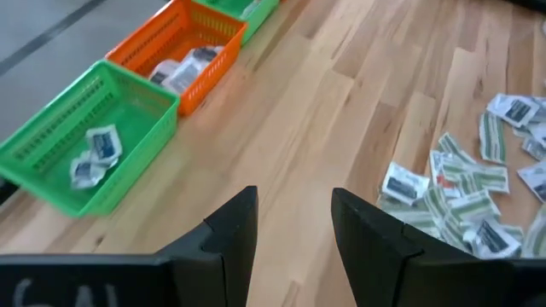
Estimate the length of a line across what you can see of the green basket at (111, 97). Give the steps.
True size ≈ 15.2 cm
Edge pixels: (41, 197), (138, 76)
Size in the image = √((138 - 41)² + (197 - 76)²) = 155 px
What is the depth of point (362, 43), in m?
0.458
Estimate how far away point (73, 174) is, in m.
0.294
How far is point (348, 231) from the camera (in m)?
0.088
